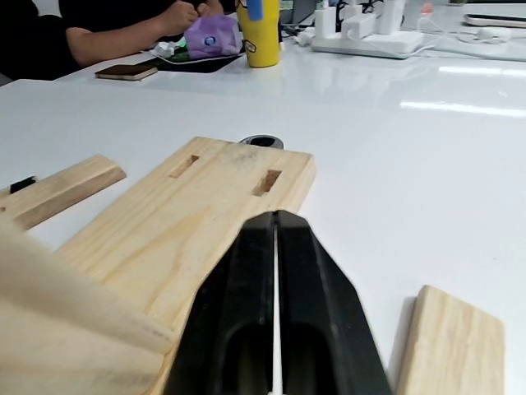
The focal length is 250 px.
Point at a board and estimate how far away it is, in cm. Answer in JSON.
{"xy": [454, 357], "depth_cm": 10.9}
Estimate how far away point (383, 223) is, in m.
0.190
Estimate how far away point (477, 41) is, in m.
0.502
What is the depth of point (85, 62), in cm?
70.2
